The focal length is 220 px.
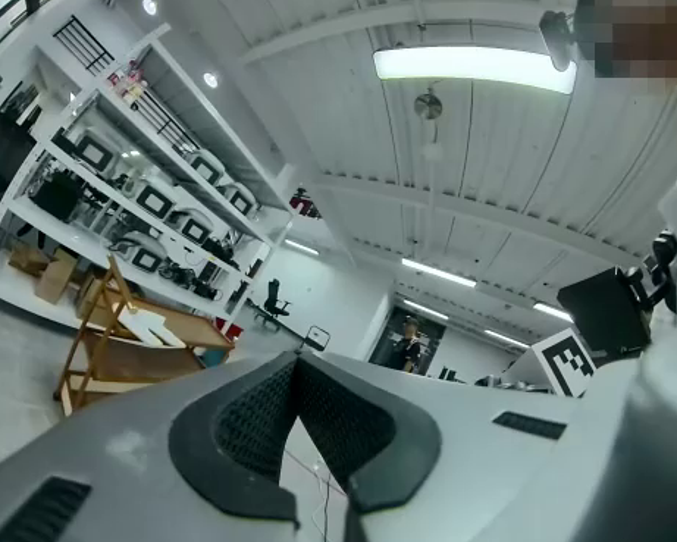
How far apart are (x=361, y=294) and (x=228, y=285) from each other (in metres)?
3.82

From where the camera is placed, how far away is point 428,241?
3368 millimetres

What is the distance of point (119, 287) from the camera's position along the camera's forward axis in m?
0.51

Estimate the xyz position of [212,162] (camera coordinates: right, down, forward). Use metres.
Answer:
(-0.954, -0.838, 1.405)

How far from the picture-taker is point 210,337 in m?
1.00

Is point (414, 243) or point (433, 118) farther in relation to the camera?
point (414, 243)

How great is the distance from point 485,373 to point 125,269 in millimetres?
7473

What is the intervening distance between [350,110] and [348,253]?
136.78 inches

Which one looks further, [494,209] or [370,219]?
[370,219]

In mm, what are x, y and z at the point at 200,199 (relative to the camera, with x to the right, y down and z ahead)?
(-1288, -671, 1763)

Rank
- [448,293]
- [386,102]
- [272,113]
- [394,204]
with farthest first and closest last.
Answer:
1. [448,293]
2. [394,204]
3. [272,113]
4. [386,102]

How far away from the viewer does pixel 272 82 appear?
183.2 centimetres

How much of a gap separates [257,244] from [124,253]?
4.935 feet

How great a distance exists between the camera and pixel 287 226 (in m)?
2.27

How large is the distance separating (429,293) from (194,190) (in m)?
5.83

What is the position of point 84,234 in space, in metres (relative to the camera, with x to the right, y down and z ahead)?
(-1.678, -0.199, 0.890)

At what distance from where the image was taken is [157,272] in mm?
1513

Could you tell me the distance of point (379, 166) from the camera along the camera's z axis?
2548mm

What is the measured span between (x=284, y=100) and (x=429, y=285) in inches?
196.81

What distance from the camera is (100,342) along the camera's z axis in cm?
46.8

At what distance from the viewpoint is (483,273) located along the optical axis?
3.63 metres

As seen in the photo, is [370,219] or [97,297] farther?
[370,219]

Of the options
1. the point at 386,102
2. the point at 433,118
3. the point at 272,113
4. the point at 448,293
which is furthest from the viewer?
the point at 448,293
